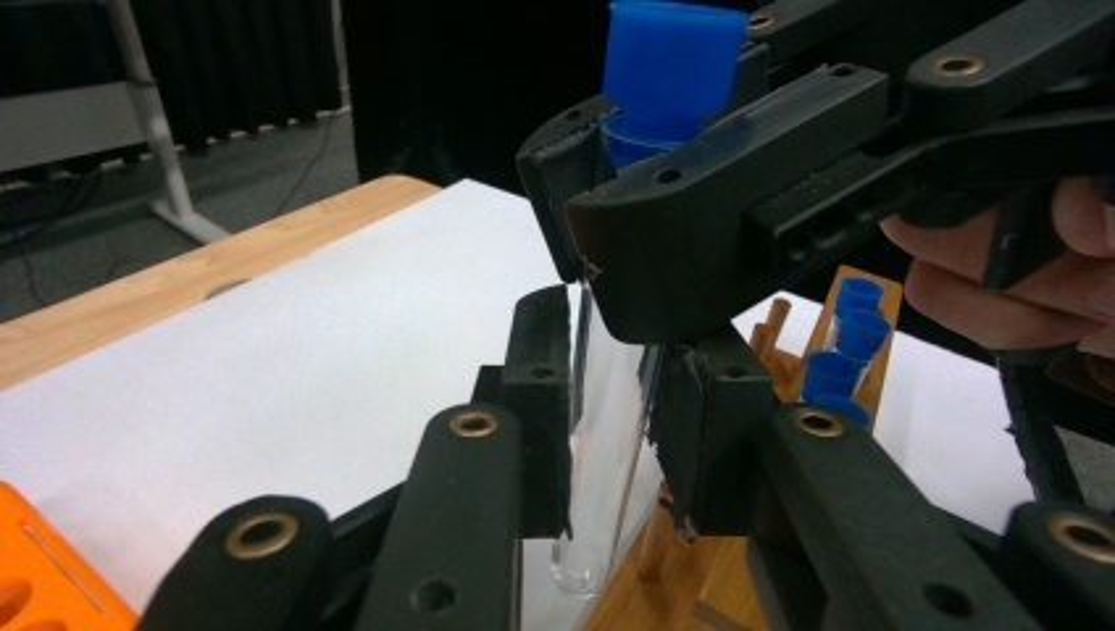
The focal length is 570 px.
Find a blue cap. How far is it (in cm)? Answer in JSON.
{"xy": [674, 43], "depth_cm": 6.5}
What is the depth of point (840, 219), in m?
0.073
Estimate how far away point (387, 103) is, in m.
1.347
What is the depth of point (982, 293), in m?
0.128
